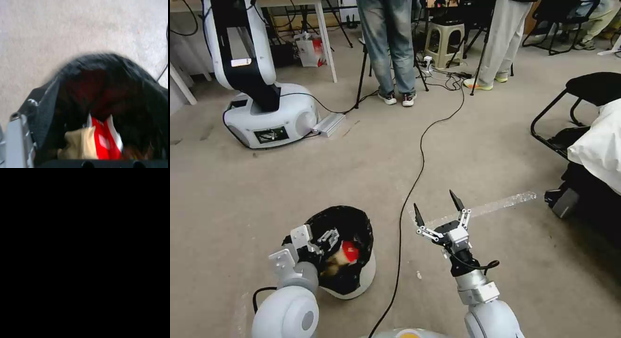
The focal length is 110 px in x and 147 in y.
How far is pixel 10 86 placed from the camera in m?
0.46

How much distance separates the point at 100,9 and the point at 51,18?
1.126 feet

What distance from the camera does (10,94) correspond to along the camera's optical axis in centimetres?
44.8

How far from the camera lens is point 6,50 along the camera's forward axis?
531 millimetres

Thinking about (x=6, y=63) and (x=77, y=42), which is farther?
(x=77, y=42)

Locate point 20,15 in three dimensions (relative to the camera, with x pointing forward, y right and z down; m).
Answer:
(0.639, -0.352, -0.288)

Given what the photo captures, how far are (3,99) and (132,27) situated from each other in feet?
2.55

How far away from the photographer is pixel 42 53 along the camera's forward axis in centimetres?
55.2

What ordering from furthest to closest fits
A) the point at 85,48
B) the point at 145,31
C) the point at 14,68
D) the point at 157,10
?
the point at 157,10 → the point at 145,31 → the point at 85,48 → the point at 14,68

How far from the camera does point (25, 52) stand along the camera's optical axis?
0.54 meters

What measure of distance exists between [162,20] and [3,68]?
107.7 cm

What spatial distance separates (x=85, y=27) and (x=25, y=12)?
34.6 centimetres

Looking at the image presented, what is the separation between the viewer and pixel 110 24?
72.3 cm

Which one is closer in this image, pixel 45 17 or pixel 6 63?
pixel 6 63

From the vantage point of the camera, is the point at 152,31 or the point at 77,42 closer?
the point at 77,42

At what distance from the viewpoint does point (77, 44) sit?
1.991ft

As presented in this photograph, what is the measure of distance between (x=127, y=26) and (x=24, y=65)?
0.64 meters

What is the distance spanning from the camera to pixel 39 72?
0.51 metres

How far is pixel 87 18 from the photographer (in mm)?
715

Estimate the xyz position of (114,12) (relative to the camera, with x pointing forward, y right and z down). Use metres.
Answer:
(0.793, 0.218, -0.378)

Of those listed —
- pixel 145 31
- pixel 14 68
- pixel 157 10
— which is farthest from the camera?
pixel 157 10

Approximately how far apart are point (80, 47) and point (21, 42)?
0.29 m

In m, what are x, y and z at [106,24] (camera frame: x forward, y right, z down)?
(0.720, 0.147, -0.286)
